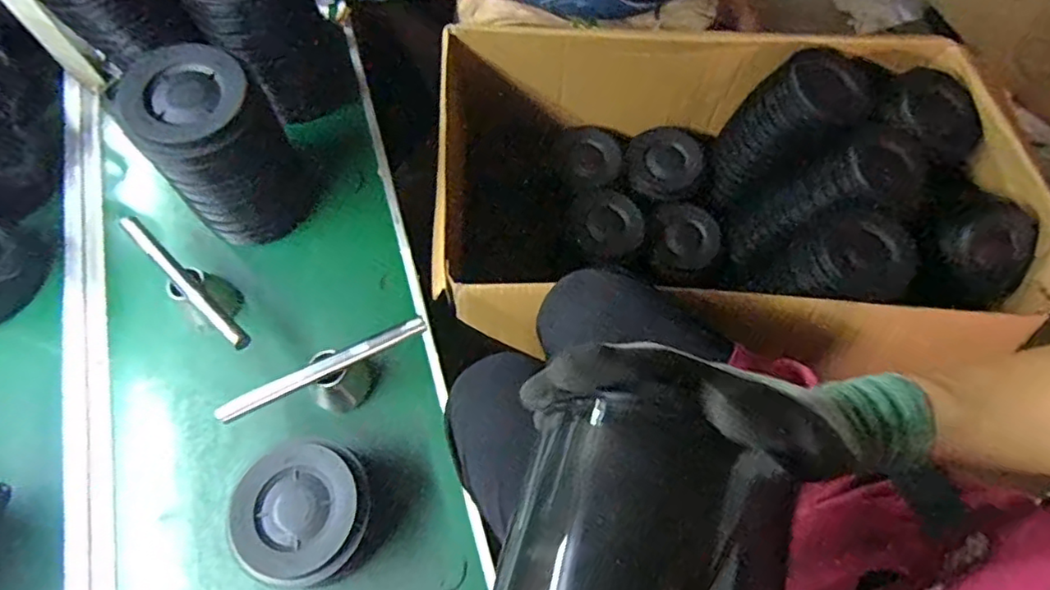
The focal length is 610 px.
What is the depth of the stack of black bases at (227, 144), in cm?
64.1
